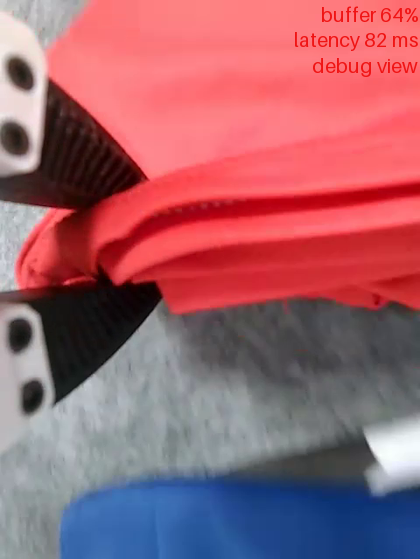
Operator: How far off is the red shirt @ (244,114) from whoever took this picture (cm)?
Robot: 14.0 cm
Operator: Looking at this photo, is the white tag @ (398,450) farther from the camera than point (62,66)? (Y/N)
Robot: N
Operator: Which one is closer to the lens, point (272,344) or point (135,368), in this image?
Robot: point (272,344)
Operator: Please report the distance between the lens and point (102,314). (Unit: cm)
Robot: 9.9 cm
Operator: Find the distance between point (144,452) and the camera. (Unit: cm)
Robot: 16.4 cm
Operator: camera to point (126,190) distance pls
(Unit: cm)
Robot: 10.9 cm
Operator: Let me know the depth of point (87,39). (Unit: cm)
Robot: 17.7 cm
